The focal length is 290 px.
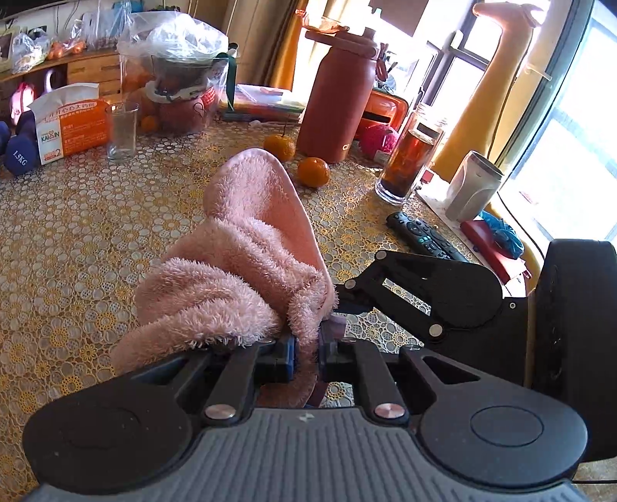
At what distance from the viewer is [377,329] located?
282mm

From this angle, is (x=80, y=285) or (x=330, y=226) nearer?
(x=80, y=285)

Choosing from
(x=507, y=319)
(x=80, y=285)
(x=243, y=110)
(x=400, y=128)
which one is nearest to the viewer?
(x=507, y=319)

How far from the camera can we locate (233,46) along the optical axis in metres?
0.44

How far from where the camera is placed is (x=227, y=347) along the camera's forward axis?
3.46 inches

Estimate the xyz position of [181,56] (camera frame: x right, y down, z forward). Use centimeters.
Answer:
(-18.5, -30.0, 32.3)

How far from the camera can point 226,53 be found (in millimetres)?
367

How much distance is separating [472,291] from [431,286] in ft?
0.08

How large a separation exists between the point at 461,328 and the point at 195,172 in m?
0.38

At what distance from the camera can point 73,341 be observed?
0.17m

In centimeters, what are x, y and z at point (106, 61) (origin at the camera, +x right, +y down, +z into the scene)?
(-100.3, -98.5, 93.3)

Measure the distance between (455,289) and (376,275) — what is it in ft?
0.17

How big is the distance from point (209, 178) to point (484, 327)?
365 millimetres

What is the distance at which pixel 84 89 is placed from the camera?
11.28 inches

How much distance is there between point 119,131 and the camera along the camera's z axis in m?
0.32

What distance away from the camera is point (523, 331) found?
0.11 metres

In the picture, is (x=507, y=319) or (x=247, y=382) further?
(x=507, y=319)

